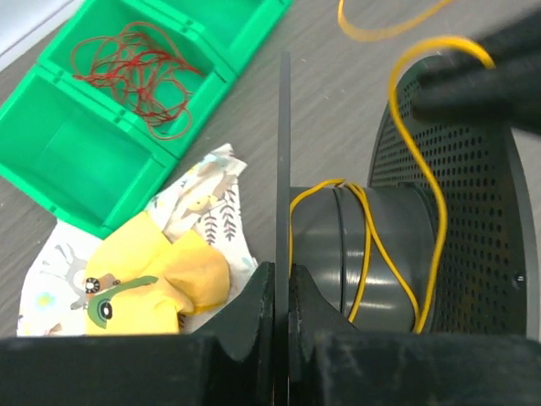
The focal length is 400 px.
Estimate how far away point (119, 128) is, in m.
0.414
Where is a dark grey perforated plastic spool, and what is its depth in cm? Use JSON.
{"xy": [487, 292], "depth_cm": 12.3}
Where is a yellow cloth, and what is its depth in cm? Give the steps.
Pixel: (159, 279)
Opposite edges: (86, 273), (228, 273)
Span in pixels = 228 − 86 = 142 px
Physical span ≈ 15.0 cm
Depth = focal length × physical span ÷ span in pixels = 400 × 15.0 ÷ 142 = 42.3 cm
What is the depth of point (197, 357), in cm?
3.4
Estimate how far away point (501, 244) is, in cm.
11.7
